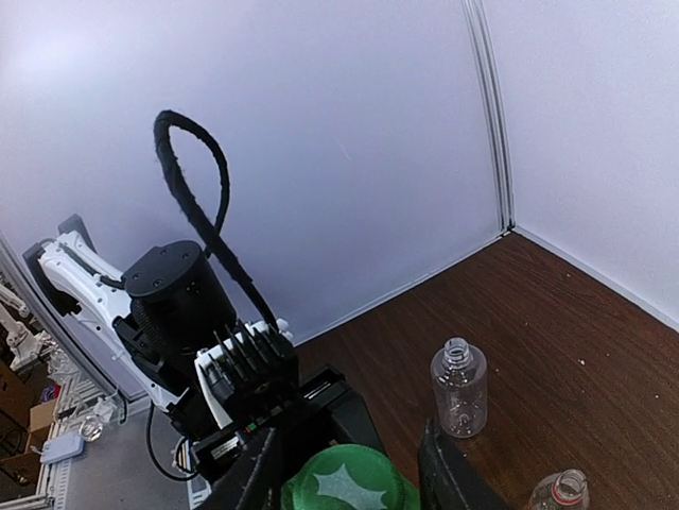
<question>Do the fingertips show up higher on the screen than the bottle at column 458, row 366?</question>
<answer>No.</answer>
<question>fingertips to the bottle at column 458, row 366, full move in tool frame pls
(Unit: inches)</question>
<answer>Move the gripper 4.9 inches right, 7.0 inches down and 9.1 inches forward.</answer>
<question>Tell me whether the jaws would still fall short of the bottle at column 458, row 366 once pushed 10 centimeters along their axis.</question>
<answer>Yes</answer>
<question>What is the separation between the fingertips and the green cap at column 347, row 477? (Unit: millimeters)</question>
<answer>Close to 11 millimeters.</answer>
